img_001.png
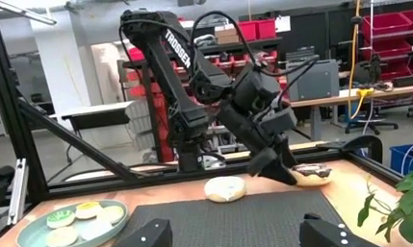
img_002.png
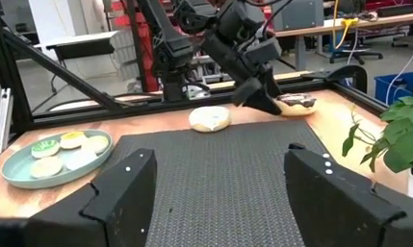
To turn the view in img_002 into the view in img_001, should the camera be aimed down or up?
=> up
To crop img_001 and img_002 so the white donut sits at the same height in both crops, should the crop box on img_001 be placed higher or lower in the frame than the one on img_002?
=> lower
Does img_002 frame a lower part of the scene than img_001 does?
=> yes
